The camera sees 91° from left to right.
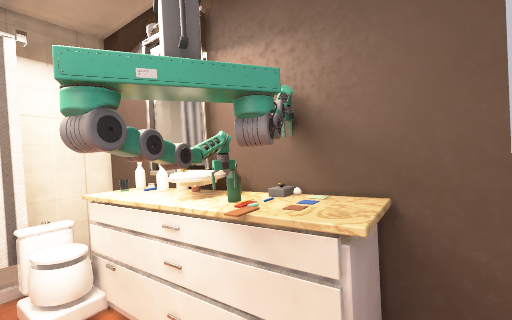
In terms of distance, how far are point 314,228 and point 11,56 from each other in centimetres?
266.3

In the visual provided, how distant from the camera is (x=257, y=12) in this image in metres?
1.66

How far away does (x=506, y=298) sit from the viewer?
1022 mm

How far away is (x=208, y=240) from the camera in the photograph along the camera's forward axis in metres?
1.26

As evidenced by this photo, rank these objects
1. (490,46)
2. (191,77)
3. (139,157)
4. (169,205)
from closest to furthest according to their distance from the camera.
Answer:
(191,77)
(139,157)
(490,46)
(169,205)

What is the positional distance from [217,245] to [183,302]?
1.525ft

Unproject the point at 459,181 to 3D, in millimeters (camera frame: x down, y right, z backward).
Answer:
(93, 882, -1092)

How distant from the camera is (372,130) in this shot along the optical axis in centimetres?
128.5

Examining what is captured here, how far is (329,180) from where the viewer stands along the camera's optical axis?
1.43 m

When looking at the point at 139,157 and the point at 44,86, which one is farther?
the point at 44,86

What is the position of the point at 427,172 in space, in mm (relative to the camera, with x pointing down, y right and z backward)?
(57, 788, -1157)

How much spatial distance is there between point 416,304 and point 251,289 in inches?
31.60

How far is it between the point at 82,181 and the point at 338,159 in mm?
2639

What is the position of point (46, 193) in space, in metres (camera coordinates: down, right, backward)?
(0.322, -2.015, -2.424)

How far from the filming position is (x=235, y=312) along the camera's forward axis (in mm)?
1189

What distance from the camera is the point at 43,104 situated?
242.9 centimetres

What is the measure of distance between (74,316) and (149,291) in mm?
689

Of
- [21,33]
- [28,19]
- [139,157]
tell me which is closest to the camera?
[139,157]

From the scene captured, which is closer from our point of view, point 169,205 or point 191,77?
point 191,77

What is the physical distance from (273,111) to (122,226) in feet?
4.84

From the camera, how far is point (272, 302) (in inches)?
41.26

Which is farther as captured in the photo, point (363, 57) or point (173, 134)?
point (173, 134)

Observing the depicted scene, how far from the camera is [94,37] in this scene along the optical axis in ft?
9.24
